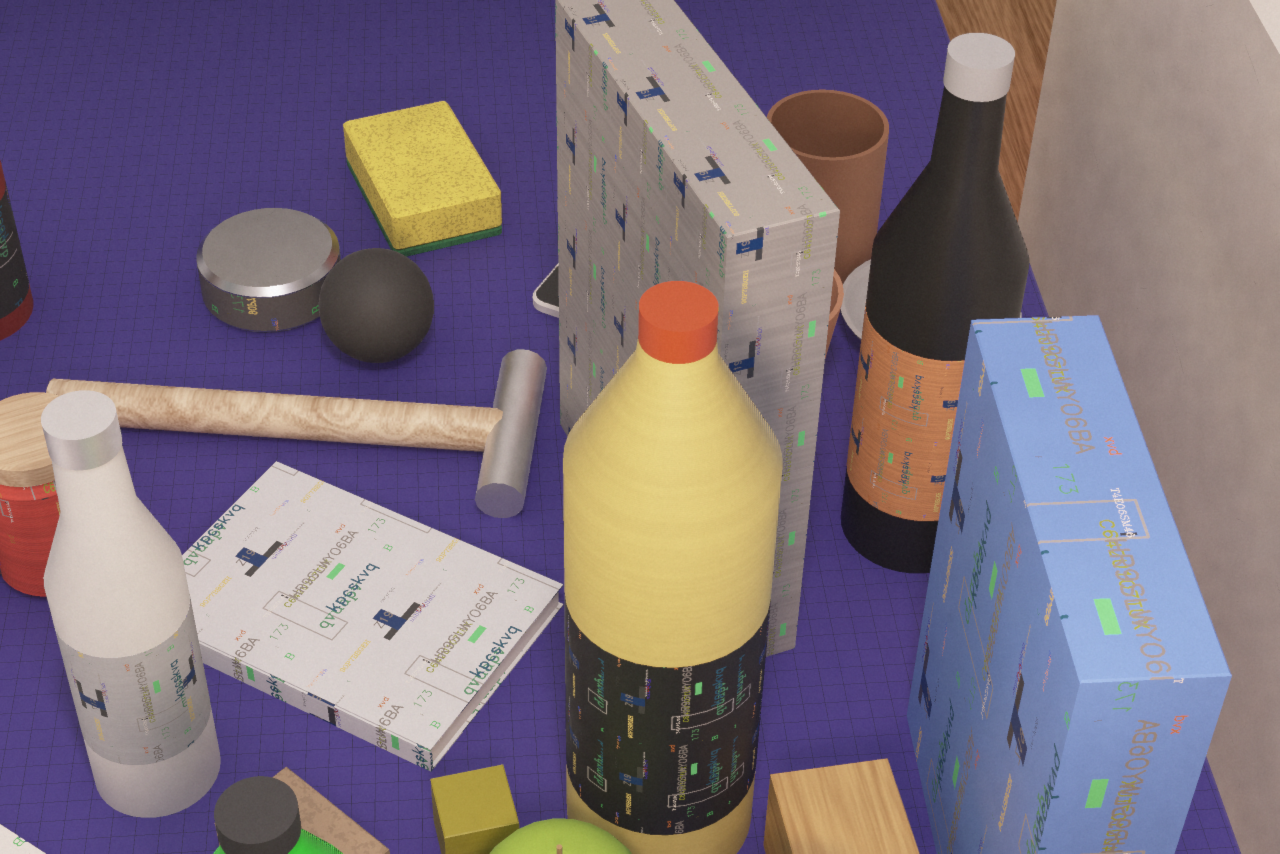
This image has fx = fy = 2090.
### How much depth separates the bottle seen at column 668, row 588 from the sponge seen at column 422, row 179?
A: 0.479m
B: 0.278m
A

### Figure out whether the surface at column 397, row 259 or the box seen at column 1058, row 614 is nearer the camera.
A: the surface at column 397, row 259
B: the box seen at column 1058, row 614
B

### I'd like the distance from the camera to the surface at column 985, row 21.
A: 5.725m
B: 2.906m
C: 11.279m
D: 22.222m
B

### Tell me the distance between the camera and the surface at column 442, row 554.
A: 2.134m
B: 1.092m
B

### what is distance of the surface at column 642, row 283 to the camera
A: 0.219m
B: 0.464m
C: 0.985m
C

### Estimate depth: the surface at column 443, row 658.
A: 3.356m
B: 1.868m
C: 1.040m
C

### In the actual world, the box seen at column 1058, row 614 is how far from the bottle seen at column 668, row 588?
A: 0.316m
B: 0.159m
B

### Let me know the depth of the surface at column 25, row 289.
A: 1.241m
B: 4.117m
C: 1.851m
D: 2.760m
A

